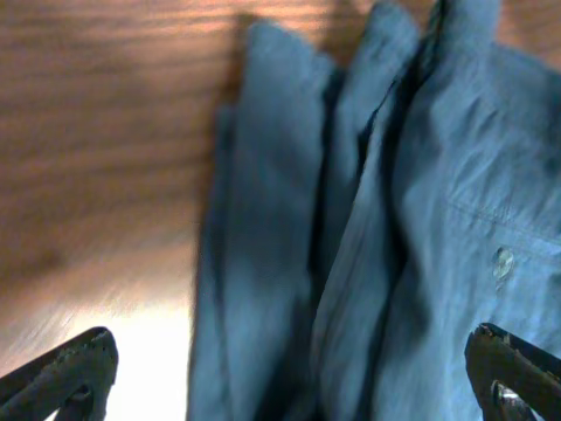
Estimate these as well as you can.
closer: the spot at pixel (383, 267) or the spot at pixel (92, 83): spot at pixel (92, 83)
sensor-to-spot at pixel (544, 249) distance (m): 0.21
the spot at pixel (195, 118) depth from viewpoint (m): 0.14
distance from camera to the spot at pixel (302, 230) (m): 0.15
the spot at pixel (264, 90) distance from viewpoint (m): 0.15
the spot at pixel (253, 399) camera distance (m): 0.14
